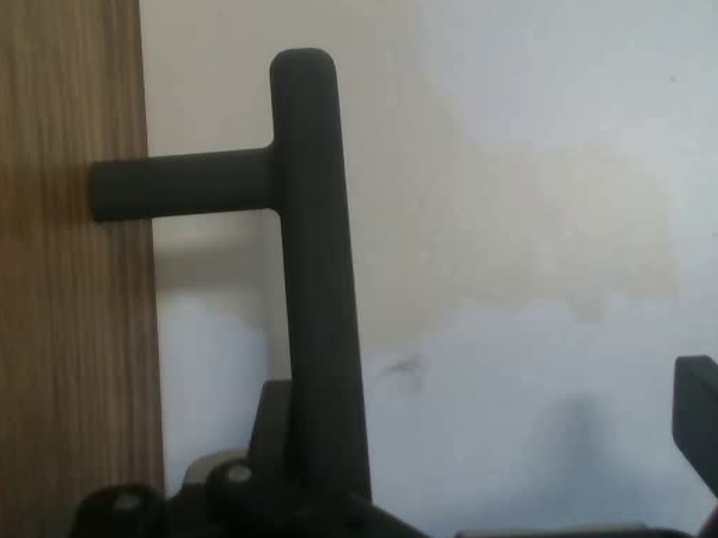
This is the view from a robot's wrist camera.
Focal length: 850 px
### So how far away from us is point [523, 349] in this picture? (Unit: millimeters) Leave out the unit.
246

### Give me the range from the camera to point [402, 388]. (Unit: millimeters) Leave out the unit.
245

### Report the point-to-point distance between point [628, 521] and point [437, 110]. (Unit: millimeters) Leave out the unit.
128

### Could you check if point [478, 169] is closer to the camera than 500 millimeters? Yes or no?
Yes.

### Point [467, 2] closer than 610 millimeters to the lens? Yes or no?
Yes.

### Give me the range from the camera to point [437, 110]. (Unit: millimeters) Leave out the unit.
253

### Please estimate how far point [402, 388] lies from point [523, 349]. (Unit: millimeters) Leave out the unit.
36

